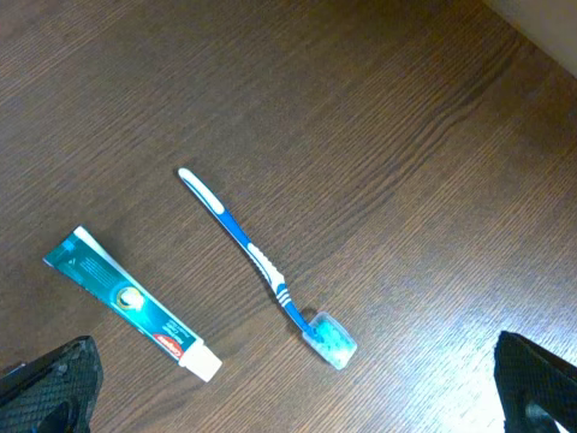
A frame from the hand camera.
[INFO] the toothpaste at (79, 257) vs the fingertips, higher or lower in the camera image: higher
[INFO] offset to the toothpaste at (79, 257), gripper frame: 14.8 cm to the left, 7.1 cm down and 16.6 cm forward
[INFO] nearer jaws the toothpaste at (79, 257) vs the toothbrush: toothbrush
